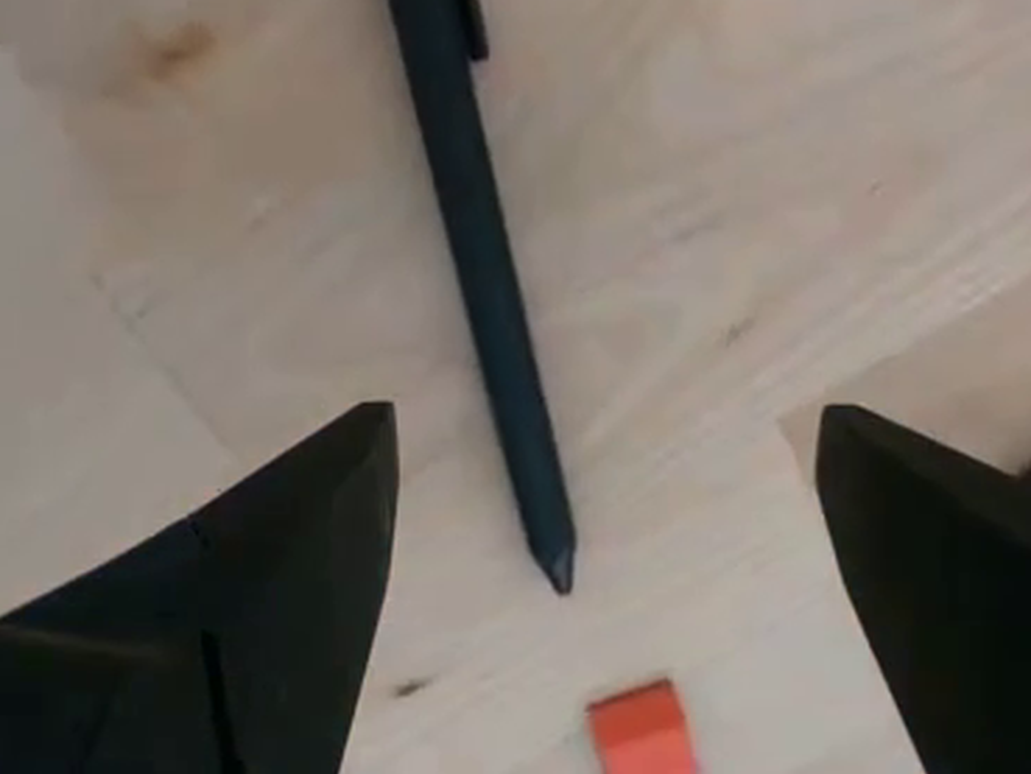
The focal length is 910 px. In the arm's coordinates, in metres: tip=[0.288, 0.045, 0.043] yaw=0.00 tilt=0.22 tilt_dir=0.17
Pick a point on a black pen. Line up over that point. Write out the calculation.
Black pen: at (459, 143)
Spot straight below the gripper: (515, 298)
Gap right in the picture: about -0.010 m
Gap up in the picture: about 0.027 m
Picture right, in the arm's axes = (cos(yaw), sin(yaw)) = (cos(0.00), sin(0.00)) = (1.000, 0.000)
Picture up, in the arm's axes = (-sin(yaw), cos(yaw)) = (0.000, 1.000)
Move = gap right * picture right + gap up * picture up = -0.010 * (1.000, 0.000) + 0.027 * (0.000, 1.000) = (-0.010, 0.027) m
Target = tip + move = (0.288, 0.045) + (-0.010, 0.027) = (0.278, 0.072) m
Distance to move = sqrt((-0.010)^2 + 0.027^2) = 0.029 m
Lined up before the move (within 0.02 m)? 0.029 >= 0.02, so no
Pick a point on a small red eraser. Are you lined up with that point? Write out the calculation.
Small red eraser: at (638, 736)
Spot straight below the gripper: (515, 298)
Gap right in the picture: about 0.030 m
Gap up in the picture: about -0.108 m
Picture right, in the arm's axes = (cos(yaw), sin(yaw)) = (cos(0.00), sin(0.00)) = (1.000, 0.000)
Picture up, in the arm's axes = (-sin(yaw), cos(yaw)) = (0.000, 1.000)
Move = gap right * picture right + gap up * picture up = 0.030 * (1.000, 0.000) + (-0.108) * (0.000, 1.000) = (0.030, -0.108) m
Target = tip + move = (0.288, 0.045) + (0.030, -0.108) = (0.318, -0.063) m
Distance to move = sqrt(0.030^2 + (-0.108)^2) = 0.112 m
Lined up (within 0.02 m)? 0.112 >= 0.02, so no
